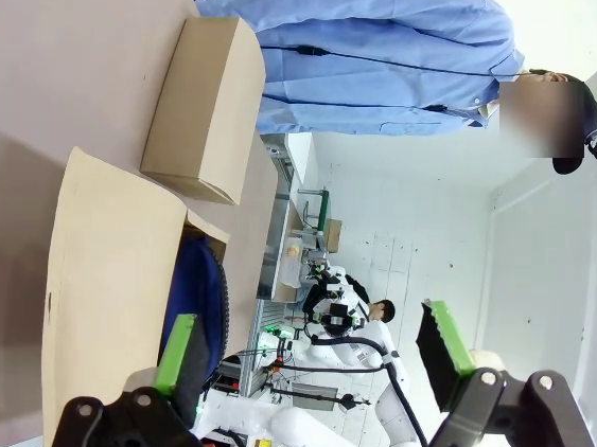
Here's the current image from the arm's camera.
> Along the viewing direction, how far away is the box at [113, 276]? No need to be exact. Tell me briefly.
I'd estimate 31 centimeters.
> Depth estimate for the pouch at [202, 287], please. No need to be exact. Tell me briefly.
I'd estimate 51 centimeters.
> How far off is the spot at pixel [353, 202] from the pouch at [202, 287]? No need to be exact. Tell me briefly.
It's about 328 centimeters.
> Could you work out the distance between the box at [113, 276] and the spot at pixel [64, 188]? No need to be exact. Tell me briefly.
About 10 centimeters, straight-line.
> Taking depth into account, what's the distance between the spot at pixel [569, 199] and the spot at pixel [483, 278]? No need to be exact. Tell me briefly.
Roughly 134 centimeters.
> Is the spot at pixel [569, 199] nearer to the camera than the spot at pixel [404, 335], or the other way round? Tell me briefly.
The spot at pixel [569, 199] is the nearer one.
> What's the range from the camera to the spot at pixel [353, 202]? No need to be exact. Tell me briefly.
It's about 372 centimeters away.
